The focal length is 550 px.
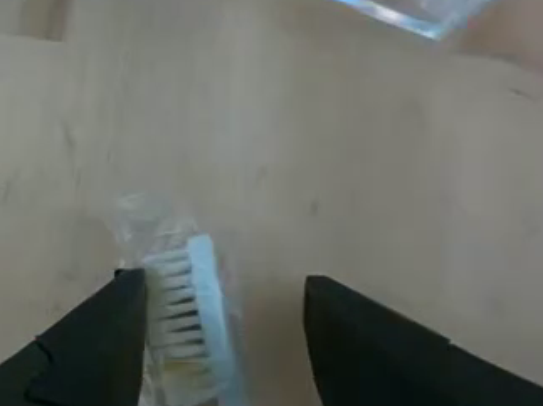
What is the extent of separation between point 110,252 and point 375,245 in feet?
0.183

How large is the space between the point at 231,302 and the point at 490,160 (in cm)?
6.5

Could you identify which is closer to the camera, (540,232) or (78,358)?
(78,358)

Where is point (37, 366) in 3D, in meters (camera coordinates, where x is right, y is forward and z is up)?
(-0.029, 0.064, -0.021)

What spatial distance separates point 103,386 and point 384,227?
7.2 cm

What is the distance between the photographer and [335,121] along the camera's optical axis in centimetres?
12.2

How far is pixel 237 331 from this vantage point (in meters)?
0.111

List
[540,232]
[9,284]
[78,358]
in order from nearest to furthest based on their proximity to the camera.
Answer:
[78,358] < [9,284] < [540,232]

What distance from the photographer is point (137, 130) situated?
0.112m

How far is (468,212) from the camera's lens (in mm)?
126

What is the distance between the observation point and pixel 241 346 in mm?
111

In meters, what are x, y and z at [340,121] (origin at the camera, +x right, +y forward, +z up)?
(0.014, 0.122, 0.018)

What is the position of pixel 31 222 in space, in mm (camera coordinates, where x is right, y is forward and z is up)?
(-49, 104, -4)

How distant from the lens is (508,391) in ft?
0.221

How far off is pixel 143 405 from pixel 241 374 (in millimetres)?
20

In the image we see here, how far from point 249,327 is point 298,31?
6.5 centimetres

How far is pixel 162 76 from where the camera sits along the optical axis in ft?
0.376

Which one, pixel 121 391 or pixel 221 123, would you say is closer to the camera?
pixel 121 391

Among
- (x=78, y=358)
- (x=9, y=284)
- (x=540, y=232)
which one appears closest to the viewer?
(x=78, y=358)

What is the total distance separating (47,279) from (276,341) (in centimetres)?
4.8

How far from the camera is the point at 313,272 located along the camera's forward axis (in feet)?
0.382

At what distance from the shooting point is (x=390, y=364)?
75 mm

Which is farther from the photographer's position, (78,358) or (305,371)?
(305,371)
